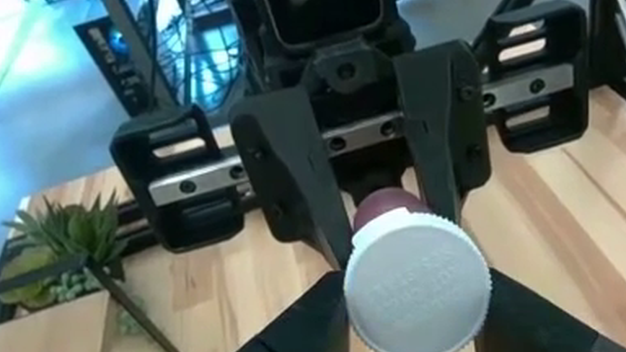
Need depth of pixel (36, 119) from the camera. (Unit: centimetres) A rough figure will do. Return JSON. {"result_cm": 287}
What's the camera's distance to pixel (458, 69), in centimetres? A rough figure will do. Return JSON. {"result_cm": 18}
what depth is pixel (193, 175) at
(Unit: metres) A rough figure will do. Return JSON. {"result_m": 0.20}
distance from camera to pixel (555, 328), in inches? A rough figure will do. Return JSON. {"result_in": 3}
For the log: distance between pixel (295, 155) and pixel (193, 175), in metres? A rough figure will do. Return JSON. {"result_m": 0.05}
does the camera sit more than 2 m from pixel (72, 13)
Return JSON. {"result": true}
